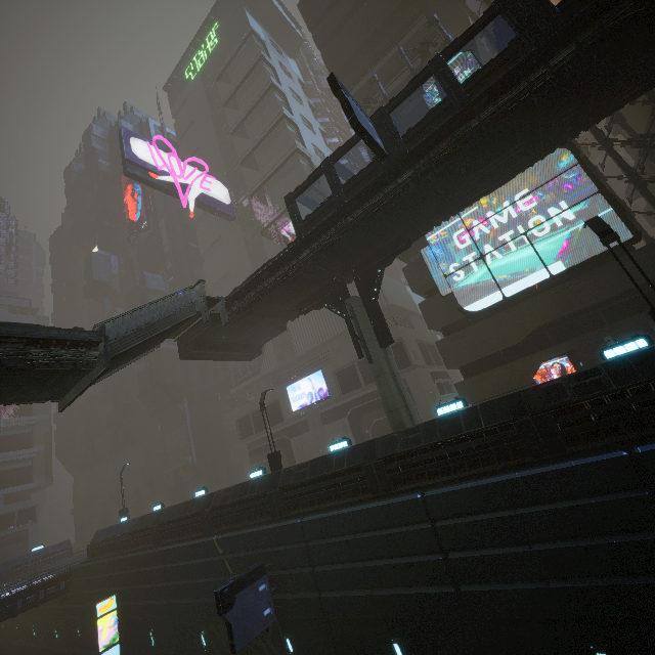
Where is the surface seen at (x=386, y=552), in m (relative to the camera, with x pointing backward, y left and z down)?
(-11.90, -2.14, 8.16)

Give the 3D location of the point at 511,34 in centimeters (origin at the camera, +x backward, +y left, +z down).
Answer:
(-1401, -786, -1254)

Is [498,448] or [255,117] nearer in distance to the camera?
[498,448]

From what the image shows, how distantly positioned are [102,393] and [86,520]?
1076 inches

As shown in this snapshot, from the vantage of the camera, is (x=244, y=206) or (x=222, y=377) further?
(x=222, y=377)

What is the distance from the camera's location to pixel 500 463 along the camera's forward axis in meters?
10.5

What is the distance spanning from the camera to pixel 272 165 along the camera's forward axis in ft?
135

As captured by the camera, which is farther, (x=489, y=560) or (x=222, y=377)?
(x=222, y=377)

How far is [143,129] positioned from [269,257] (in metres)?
48.3

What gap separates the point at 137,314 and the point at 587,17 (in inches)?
806

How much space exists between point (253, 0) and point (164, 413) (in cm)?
6396

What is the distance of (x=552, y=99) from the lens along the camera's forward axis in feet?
39.1

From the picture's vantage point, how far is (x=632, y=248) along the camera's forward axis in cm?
1777

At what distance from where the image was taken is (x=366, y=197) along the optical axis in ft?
48.6

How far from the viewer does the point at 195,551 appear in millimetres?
18375

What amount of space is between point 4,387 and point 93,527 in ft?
219

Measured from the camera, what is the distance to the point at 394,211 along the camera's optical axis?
15117mm

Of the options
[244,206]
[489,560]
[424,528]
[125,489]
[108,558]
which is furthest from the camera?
[125,489]

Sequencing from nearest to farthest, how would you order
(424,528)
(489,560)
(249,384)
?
(489,560)
(424,528)
(249,384)

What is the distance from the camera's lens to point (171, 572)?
19547 mm

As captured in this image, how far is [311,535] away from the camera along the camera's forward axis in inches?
547

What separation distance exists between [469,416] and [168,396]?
44169mm

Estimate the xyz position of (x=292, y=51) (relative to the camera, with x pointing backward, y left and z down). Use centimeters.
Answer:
(-5784, 624, -4872)
